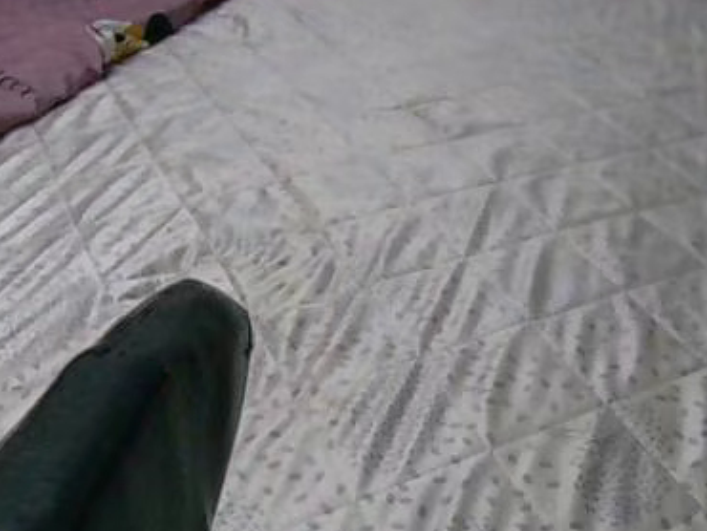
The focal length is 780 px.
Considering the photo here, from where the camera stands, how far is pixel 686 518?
17.17 inches

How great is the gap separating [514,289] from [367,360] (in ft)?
0.453

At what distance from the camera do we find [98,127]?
85.7 centimetres

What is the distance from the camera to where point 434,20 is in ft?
3.462

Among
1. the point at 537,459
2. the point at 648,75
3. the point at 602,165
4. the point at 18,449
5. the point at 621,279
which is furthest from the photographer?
the point at 648,75

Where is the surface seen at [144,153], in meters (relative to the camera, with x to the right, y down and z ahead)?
(-0.205, -0.110, 0.807)

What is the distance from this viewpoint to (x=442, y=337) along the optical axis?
0.571 metres

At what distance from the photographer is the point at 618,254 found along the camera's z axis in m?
0.639

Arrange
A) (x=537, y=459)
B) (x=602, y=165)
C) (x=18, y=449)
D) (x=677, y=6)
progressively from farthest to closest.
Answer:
(x=677, y=6), (x=602, y=165), (x=537, y=459), (x=18, y=449)

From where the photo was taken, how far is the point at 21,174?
30.97 inches

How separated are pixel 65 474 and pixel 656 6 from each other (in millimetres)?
1186

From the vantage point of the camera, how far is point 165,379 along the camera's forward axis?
76mm

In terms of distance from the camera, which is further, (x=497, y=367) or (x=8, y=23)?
(x=8, y=23)

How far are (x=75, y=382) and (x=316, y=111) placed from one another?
80.9 cm

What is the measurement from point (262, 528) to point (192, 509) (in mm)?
392

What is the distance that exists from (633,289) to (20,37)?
0.778 meters

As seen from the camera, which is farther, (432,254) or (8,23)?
(8,23)

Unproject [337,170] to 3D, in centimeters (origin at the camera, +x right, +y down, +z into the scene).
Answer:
(-1.4, -9.0, 76.4)

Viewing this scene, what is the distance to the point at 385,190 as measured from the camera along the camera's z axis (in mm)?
735

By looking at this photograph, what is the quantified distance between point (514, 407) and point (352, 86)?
50.9 centimetres

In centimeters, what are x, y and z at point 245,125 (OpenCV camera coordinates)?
(-11.2, -14.7, 84.5)

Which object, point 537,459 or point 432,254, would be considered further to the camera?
point 432,254

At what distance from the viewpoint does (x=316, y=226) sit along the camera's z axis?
692mm
